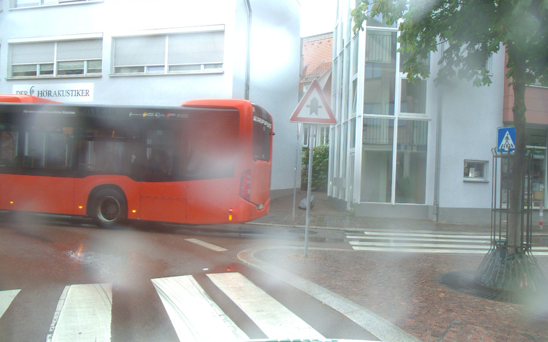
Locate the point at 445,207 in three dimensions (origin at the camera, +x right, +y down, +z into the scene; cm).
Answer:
(559, 126, 1541)

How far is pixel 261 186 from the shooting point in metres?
10.2

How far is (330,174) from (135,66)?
951 cm

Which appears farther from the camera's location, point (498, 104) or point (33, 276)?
point (498, 104)

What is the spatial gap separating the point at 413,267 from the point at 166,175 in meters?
7.72

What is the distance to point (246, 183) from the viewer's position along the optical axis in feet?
33.4

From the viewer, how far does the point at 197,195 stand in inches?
409

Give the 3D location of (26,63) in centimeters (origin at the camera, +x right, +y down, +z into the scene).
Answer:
(-1026, -409, 1877)

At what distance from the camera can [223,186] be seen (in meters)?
10.3

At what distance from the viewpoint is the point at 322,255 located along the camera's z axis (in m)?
8.17

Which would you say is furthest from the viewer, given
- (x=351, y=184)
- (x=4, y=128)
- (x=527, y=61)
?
(x=351, y=184)

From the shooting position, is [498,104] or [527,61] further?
[498,104]

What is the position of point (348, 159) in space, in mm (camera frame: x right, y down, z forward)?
(2675, -329, 17472)

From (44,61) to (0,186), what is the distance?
8930mm

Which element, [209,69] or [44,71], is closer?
[209,69]

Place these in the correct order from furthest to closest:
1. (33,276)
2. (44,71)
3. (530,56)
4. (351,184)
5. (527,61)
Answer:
(44,71) > (351,184) > (33,276) > (527,61) > (530,56)

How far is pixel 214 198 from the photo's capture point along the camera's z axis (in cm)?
1028

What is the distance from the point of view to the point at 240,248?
9752 millimetres

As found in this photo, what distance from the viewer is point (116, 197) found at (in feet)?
35.6

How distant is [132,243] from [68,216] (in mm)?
2717

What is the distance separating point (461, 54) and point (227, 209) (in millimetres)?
5612

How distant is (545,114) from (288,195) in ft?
36.9

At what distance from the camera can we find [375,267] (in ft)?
24.0
